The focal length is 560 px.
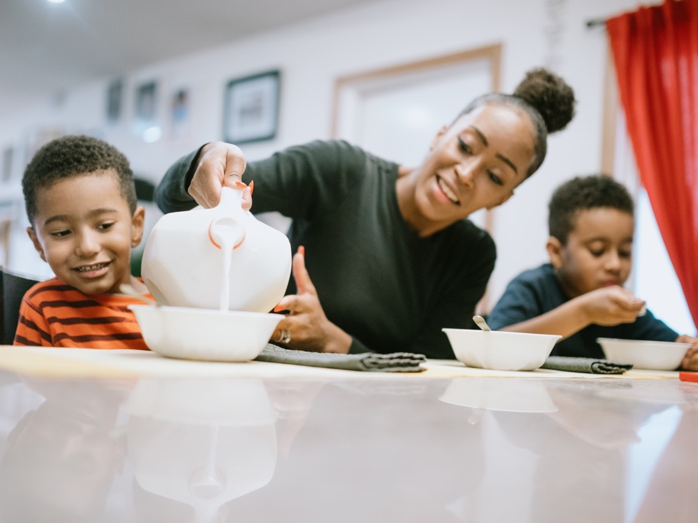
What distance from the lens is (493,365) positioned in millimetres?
775

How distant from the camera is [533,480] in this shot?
0.21 meters

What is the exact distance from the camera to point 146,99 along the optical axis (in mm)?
4149

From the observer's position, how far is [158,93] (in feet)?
13.4

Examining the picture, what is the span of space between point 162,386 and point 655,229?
8.50ft

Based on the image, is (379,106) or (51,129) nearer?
(379,106)

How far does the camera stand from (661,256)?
246 cm

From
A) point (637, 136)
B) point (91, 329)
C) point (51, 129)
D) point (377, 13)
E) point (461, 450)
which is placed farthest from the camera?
point (51, 129)

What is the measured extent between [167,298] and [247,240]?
113 mm

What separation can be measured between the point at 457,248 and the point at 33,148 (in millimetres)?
4635

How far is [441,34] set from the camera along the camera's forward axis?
117 inches

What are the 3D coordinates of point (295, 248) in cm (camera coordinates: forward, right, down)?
(122, -12, -3)

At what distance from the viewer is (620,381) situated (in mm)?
715

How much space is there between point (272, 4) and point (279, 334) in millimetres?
2984

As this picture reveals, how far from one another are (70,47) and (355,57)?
2.12m

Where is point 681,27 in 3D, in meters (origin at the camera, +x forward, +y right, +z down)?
(2.37, 1.38, -0.97)

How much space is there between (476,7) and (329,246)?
7.34 feet

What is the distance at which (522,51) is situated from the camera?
271 centimetres

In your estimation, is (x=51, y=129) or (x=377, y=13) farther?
(x=51, y=129)

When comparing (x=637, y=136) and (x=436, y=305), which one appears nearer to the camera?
(x=436, y=305)

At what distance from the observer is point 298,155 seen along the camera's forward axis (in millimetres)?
1086

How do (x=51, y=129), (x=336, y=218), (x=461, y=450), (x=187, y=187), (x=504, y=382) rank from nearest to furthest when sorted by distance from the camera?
(x=461, y=450)
(x=504, y=382)
(x=187, y=187)
(x=336, y=218)
(x=51, y=129)

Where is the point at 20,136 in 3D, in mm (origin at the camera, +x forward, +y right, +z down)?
(4983, -2955, -1127)
